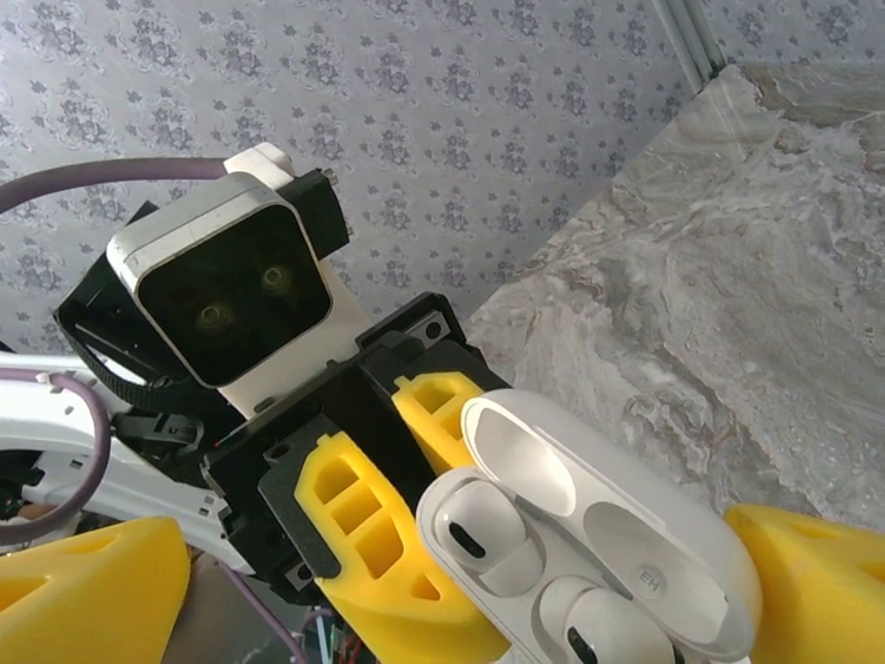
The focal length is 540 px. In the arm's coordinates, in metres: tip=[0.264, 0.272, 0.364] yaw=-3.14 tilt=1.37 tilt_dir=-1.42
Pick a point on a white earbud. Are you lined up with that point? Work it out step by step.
White earbud: pixel (477, 524)
Where the gripper would land if lowered straight down: (475, 554)
Offset right in the image ≈ 0.002 m
Offset up in the image ≈ 0.004 m
Image right, in the arm's axes = (cos(yaw), sin(yaw)) = (cos(-3.14), sin(-3.14)) = (-1.000, -0.002)
Image up, in the arm's axes = (-sin(yaw), cos(yaw)) = (0.002, -1.000)
Move = offset right × image right + offset up × image up = 0.002 × (-1.000, -0.002) + 0.004 × (0.002, -1.000) = (-0.002, -0.004) m
Target = tip + move = (0.264, 0.272) + (-0.002, -0.004) = (0.262, 0.268) m
Length of the move = √((-0.002)² + (-0.004)²) = 0.004 m
Lined up (within 0.02 m)? 0.004 < 0.02, so yes
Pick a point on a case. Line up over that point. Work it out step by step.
Case: pixel (606, 519)
Where the gripper would land if lowered straight down: (475, 554)
Offset right in the image ≈ 0.024 m
Offset up in the image ≈ 0.000 m
Image right, in the arm's axes = (cos(yaw), sin(yaw)) = (cos(-3.14), sin(-3.14)) = (-1.000, -0.002)
Image up, in the arm's axes = (-sin(yaw), cos(yaw)) = (0.002, -1.000)
Move = offset right × image right + offset up × image up = 0.024 × (-1.000, -0.002) + 0.000 × (0.002, -1.000) = (-0.024, 0.000) m
Target = tip + move = (0.264, 0.272) + (-0.024, 0.000) = (0.240, 0.272) m
Length of the move = √((-0.024)² + 0.000²) = 0.024 m
Lined up already (within 0.02 m)? 0.024 ≥ 0.02, so no
